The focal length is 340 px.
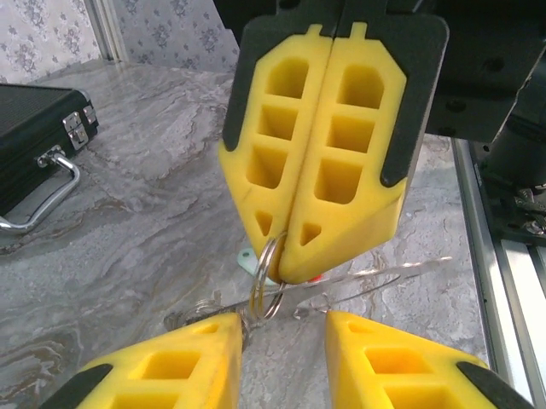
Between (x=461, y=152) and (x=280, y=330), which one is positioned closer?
(x=280, y=330)

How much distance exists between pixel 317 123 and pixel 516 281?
0.285 metres

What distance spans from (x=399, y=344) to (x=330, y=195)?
0.135 ft

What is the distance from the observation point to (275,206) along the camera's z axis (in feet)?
0.281

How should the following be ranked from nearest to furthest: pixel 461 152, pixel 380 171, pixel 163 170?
1. pixel 380 171
2. pixel 163 170
3. pixel 461 152

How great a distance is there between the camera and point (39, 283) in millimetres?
272

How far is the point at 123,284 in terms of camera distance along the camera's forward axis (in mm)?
272

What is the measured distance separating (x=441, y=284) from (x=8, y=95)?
0.511 meters

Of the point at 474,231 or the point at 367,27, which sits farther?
the point at 474,231

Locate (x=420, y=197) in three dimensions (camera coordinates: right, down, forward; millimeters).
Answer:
(154, -8, 358)

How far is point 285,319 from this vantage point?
24.9 centimetres

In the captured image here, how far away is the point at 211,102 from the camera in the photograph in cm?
53.7

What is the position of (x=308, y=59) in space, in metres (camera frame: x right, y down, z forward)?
(0.008, -0.037, 0.084)

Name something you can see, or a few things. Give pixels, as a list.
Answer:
- keyring (260, 298)

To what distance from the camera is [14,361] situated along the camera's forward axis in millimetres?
224

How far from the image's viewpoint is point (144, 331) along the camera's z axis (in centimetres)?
24.1

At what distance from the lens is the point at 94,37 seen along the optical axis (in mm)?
737

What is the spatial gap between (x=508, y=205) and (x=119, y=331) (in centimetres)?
37.4
